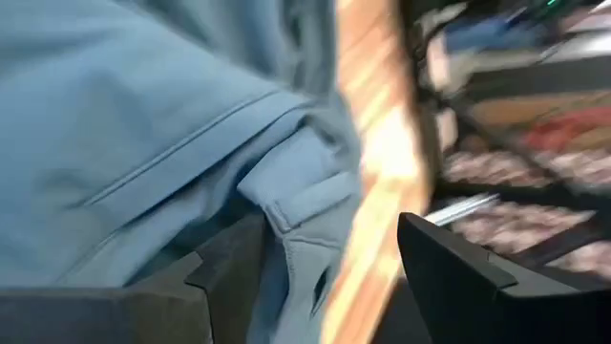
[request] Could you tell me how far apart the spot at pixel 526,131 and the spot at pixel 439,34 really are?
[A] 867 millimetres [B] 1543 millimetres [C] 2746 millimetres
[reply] C
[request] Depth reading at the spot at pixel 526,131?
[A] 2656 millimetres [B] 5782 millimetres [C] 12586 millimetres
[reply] A
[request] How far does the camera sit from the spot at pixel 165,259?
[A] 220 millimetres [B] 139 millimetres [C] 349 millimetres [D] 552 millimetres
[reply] B
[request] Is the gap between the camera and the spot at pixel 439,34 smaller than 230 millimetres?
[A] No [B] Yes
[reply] A
